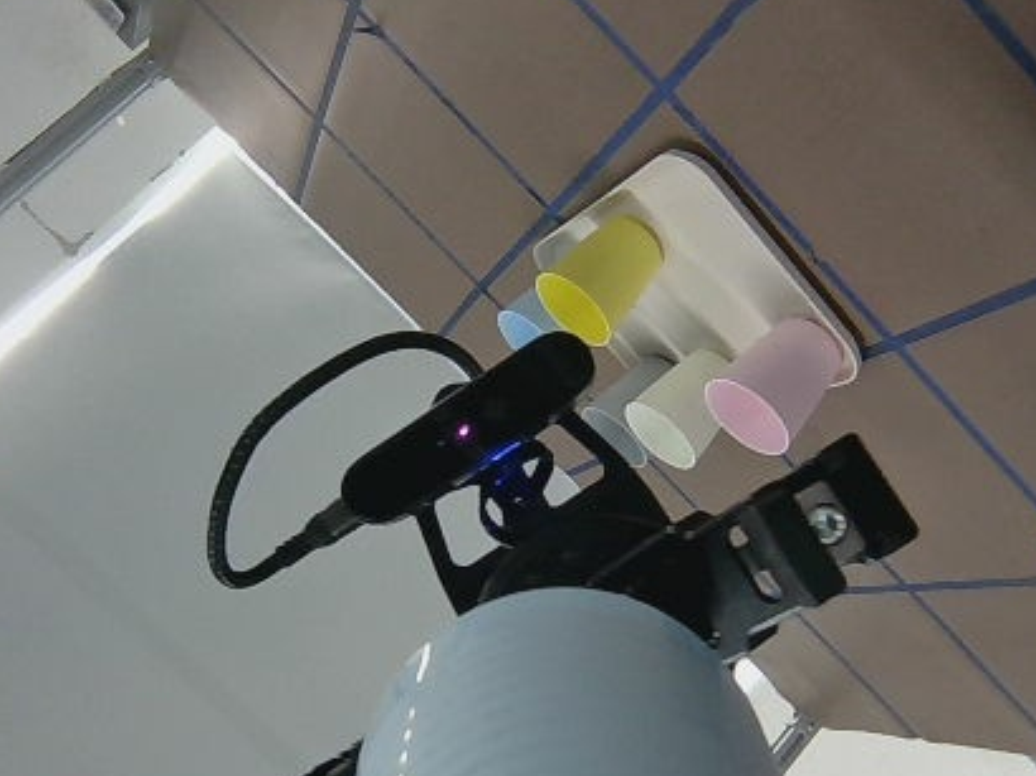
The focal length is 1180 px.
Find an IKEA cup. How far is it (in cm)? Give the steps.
Location: (595, 284)
Edge pixels: (569, 251), (637, 300)
Size in pixels = sqrt((637 - 569)**2 + (300 - 251)**2) = 84 px
True size ~ 6.6 cm
Distance from the camera = focal length * true size / size in pixels = 1180 * 6.6 / 84 = 92.7 cm
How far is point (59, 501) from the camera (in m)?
2.387
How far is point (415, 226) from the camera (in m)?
1.243
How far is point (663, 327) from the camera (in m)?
1.042
